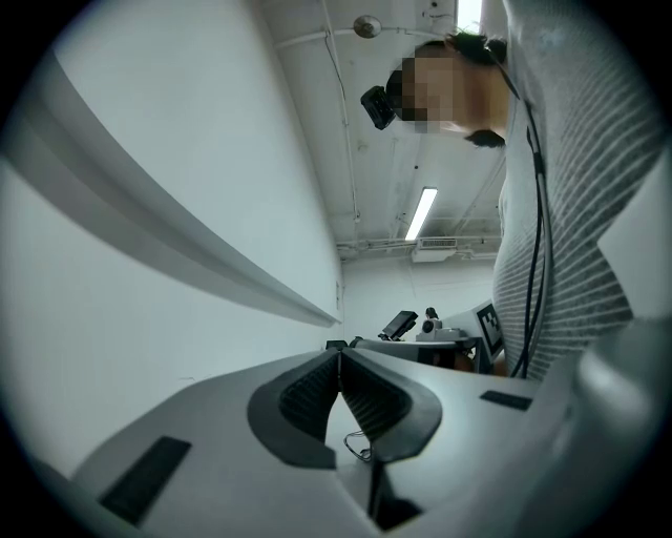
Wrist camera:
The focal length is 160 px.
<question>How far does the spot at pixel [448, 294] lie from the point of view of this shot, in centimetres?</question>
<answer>312.8</answer>
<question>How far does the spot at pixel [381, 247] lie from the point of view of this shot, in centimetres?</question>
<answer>346.8</answer>
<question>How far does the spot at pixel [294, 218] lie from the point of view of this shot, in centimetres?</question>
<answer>121.2</answer>
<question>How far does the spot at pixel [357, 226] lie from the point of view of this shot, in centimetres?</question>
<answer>315.0</answer>
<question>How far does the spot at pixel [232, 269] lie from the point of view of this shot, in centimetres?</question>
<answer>75.1</answer>
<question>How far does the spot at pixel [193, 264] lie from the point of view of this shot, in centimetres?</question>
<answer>53.0</answer>
